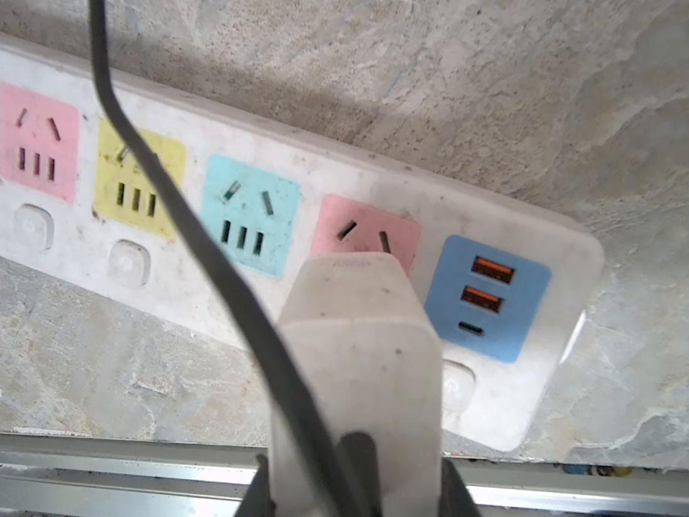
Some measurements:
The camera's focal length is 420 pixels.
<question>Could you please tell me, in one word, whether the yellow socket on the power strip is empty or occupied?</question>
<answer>Empty</answer>
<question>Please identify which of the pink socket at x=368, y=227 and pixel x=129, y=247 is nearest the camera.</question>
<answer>The pink socket at x=368, y=227.</answer>
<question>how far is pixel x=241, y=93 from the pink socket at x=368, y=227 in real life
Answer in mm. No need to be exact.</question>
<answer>76 mm.</answer>
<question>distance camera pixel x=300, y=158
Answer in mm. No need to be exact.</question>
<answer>138 mm.</answer>
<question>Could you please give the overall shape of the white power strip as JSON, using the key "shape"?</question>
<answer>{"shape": "long rectangle with rounded corners"}</answer>
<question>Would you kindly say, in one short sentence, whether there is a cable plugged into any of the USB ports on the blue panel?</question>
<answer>No, nothing is plugged into the USB ports.</answer>
